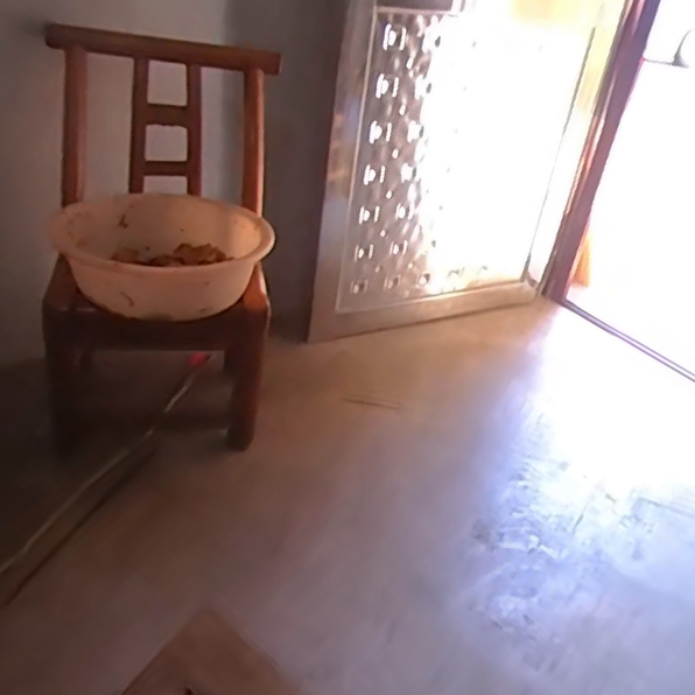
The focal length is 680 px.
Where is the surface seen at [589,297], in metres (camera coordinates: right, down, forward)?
(0.821, -0.168, 2.319)

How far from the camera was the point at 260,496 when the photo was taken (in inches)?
49.62

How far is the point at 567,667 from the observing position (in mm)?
1040

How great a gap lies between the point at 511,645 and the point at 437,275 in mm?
1043

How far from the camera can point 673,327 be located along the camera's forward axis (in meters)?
2.368

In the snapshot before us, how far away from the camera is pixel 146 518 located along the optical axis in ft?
3.800

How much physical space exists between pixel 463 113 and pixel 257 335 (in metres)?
0.793

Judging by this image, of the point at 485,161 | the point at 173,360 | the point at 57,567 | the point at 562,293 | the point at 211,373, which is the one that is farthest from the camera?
the point at 562,293

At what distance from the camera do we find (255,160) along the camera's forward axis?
4.300 feet

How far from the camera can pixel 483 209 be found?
1850mm

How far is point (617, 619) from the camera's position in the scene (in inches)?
44.66

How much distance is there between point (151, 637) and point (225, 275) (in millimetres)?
547

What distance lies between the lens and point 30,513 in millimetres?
1148

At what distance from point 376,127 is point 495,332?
0.687 m

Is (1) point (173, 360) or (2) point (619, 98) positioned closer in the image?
(1) point (173, 360)

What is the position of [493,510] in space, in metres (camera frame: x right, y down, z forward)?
(0.281, 0.312, 1.312)

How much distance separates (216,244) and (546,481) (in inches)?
32.75

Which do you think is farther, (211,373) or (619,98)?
(619,98)

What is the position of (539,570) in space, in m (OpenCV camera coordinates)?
(0.336, 0.391, 1.196)

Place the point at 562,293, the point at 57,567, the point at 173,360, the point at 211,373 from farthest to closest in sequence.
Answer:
the point at 562,293, the point at 211,373, the point at 173,360, the point at 57,567

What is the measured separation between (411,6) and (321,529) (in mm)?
1121

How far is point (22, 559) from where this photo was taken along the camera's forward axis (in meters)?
1.099

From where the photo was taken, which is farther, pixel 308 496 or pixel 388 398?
pixel 388 398
